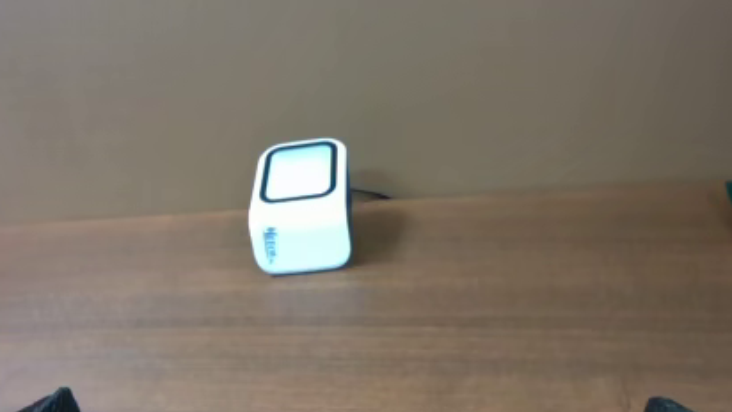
[request] 0.3 m — is point column 601, row 153 closer than that to the camera? Yes or no?
[reply] No
[request] Camera-to-point column 599, row 245 range, in meters? Leave out the unit.
[reply] 0.490
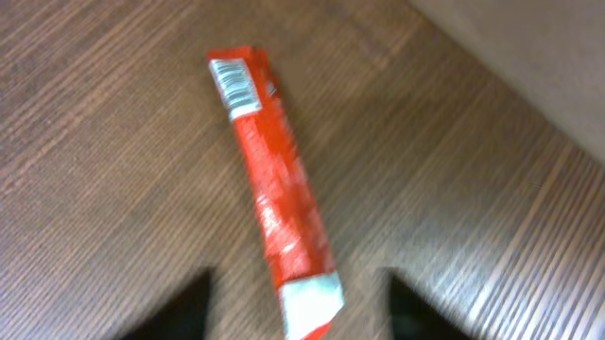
[request] 0.08 m — is point column 250, row 196 closer than that to the camera? Yes or no?
[reply] No
[request] Camera-to-point column 434, row 310 range, in meters? Leave out the unit.
[reply] 0.066
